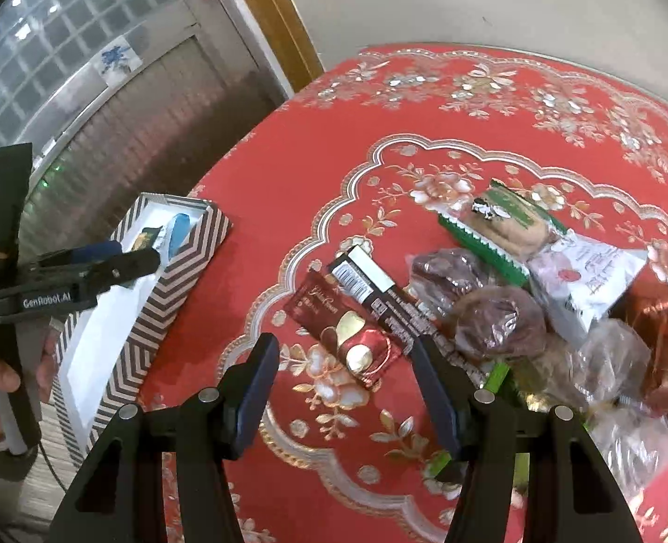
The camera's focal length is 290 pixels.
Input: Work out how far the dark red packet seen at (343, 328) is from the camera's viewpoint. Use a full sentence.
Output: The estimated depth of the dark red packet seen at (343, 328) from the camera is 17.3 cm.
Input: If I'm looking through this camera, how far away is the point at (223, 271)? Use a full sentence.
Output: Measured from the camera, the point at (223, 271) is 24.3 cm away.
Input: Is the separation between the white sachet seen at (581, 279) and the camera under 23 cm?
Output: Yes.
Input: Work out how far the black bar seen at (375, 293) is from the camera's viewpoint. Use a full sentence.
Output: From where the picture was taken, the black bar seen at (375, 293) is about 17.5 cm away.
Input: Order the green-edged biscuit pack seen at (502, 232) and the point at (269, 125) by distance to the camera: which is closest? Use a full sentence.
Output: In the comparison between the green-edged biscuit pack seen at (502, 232) and the point at (269, 125), the closer to the camera is the green-edged biscuit pack seen at (502, 232).
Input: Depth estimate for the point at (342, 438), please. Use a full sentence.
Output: Looking through the camera, the point at (342, 438) is about 14.0 cm away.
